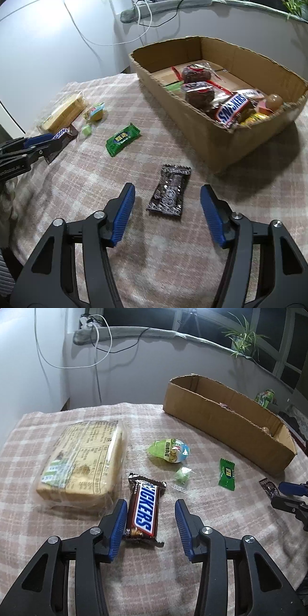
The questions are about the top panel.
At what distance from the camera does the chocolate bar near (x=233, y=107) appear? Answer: 0.131 metres
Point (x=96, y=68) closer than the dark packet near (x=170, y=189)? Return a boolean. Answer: false
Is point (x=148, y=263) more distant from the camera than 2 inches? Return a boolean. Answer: true
